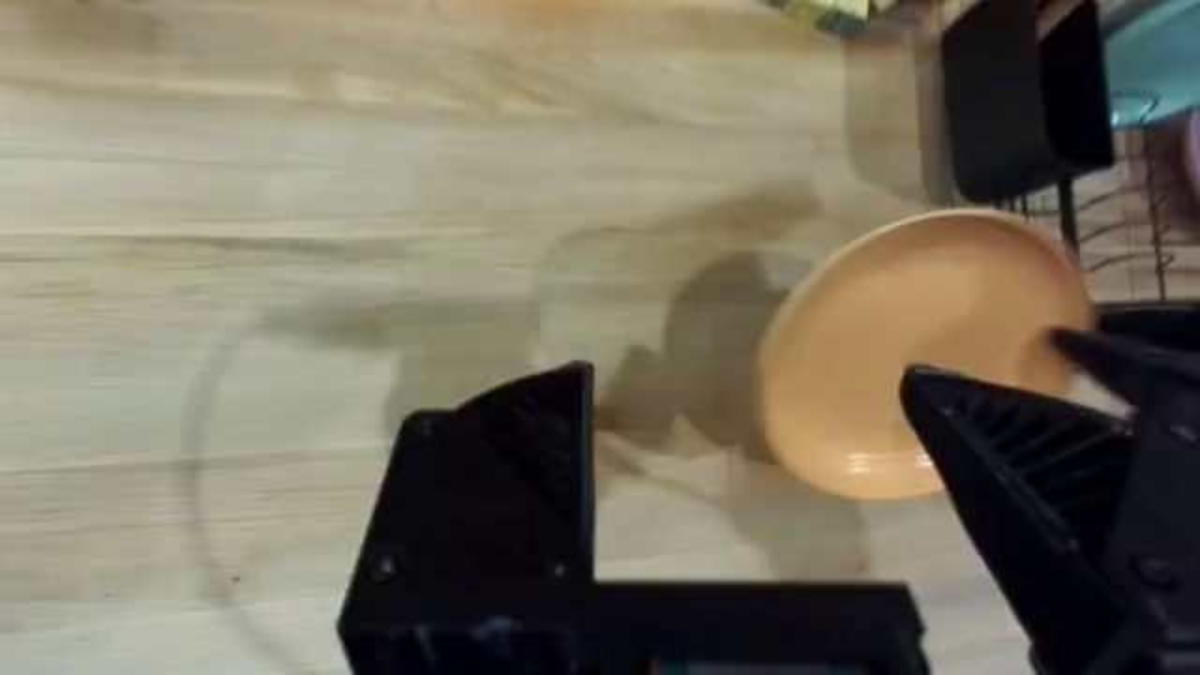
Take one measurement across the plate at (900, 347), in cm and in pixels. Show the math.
True size ≈ 17.6 cm
Edges: (776, 458), (1054, 238)
Apparent size = sqrt((1054 - 776)^2 + (458 - 238)^2) = 355 px
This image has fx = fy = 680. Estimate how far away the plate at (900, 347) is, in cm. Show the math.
Distance = focal length * true size / apparent size = 680 * 17.6 / 355 = 33.7 cm
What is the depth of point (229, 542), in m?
0.422
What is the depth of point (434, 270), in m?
0.465
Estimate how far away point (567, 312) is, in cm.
48.8
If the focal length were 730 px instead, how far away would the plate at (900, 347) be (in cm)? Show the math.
Distance = focal length * true size / apparent size = 730 * 17.6 / 355 = 36.2 cm
